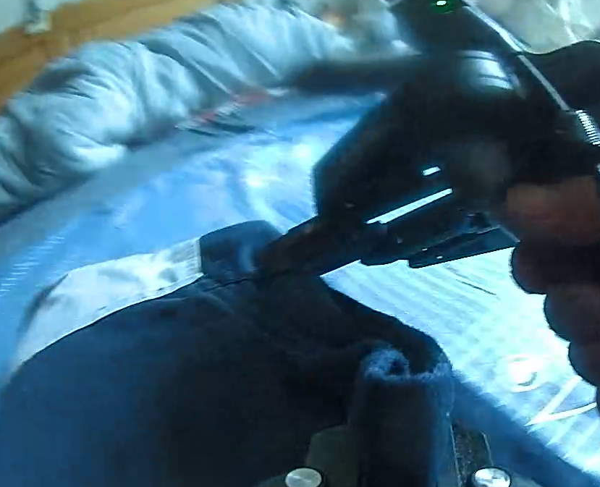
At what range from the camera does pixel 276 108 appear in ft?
3.278

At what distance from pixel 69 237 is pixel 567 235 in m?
0.643

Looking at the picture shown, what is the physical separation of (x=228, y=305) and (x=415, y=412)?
0.128 metres

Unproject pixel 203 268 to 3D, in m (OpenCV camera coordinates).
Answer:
(-0.047, 0.011, 0.211)

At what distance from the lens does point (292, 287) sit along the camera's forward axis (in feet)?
0.592

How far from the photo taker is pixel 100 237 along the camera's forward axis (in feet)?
1.829

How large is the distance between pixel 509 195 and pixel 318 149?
0.613m

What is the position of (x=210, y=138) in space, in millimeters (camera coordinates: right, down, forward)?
(-190, -216, 892)

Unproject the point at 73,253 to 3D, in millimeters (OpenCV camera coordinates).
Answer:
(-300, 5, 533)

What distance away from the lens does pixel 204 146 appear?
843 mm

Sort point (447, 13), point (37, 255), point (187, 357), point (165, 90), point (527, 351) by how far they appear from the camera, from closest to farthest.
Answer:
point (447, 13)
point (187, 357)
point (527, 351)
point (37, 255)
point (165, 90)

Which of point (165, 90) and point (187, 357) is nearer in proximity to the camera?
point (187, 357)

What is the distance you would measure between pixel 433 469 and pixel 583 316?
0.211 ft

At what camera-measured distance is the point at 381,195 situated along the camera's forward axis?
12.7 centimetres

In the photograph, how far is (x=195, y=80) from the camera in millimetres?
1065

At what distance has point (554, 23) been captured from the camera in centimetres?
109.1

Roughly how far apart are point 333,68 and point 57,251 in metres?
0.852

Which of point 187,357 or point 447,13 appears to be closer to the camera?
point 447,13

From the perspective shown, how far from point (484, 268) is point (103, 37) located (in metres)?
1.462

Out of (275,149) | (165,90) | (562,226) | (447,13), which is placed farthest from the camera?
(165,90)

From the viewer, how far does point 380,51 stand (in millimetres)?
1159

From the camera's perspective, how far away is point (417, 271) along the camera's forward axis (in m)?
0.356

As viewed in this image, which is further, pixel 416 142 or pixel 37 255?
pixel 37 255
